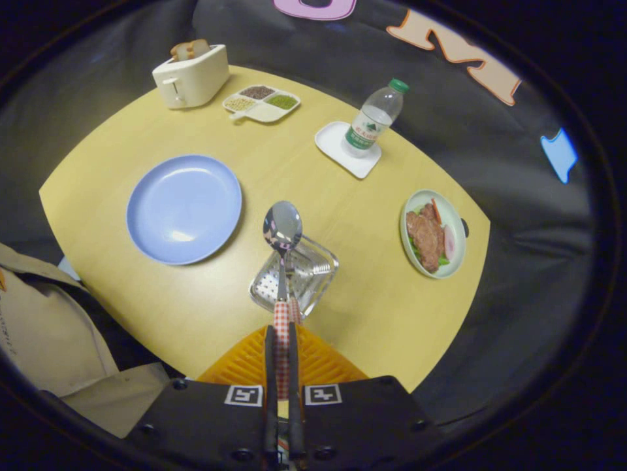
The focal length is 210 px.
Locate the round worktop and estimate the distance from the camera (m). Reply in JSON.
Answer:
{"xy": [357, 314], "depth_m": 0.354}

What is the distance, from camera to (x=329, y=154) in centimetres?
41.5

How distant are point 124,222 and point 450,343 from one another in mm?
804

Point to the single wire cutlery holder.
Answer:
[312,271]

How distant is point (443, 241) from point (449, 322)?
23.3 cm

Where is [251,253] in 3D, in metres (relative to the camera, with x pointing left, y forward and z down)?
(0.100, 0.337, 0.033)

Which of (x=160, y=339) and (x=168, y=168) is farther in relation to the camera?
(x=168, y=168)

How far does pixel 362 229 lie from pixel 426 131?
0.430 m

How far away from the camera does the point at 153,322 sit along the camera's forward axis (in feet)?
0.858

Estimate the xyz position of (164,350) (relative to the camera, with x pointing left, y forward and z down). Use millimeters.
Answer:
(252, 252, 231)

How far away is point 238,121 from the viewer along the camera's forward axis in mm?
401

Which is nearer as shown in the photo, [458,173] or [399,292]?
[399,292]

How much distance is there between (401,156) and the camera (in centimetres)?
47.3

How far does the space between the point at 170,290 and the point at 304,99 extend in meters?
0.596

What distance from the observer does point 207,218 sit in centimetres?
32.6

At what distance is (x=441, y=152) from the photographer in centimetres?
52.1

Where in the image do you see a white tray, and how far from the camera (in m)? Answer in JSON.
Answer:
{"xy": [332, 144], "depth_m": 0.431}

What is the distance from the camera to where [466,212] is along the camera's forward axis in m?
0.488

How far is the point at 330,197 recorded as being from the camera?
397 mm

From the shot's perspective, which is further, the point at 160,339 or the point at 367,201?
the point at 367,201
